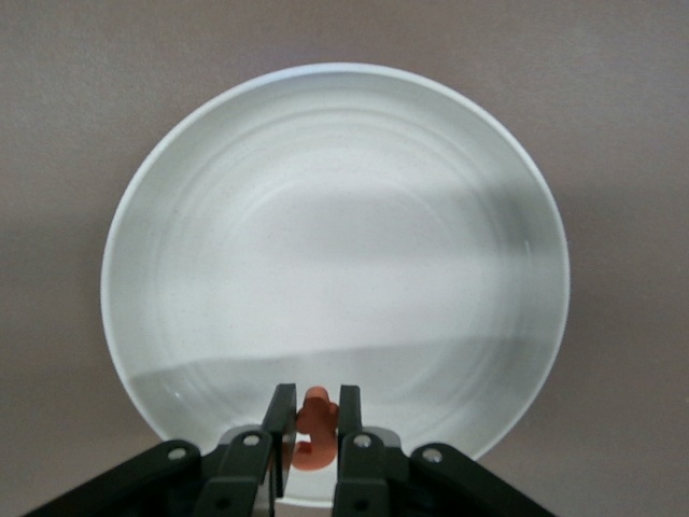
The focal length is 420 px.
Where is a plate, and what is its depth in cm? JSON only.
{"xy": [338, 225], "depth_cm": 18.8}
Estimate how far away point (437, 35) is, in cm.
17.6
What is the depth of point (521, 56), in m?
0.180
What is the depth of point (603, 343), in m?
0.218
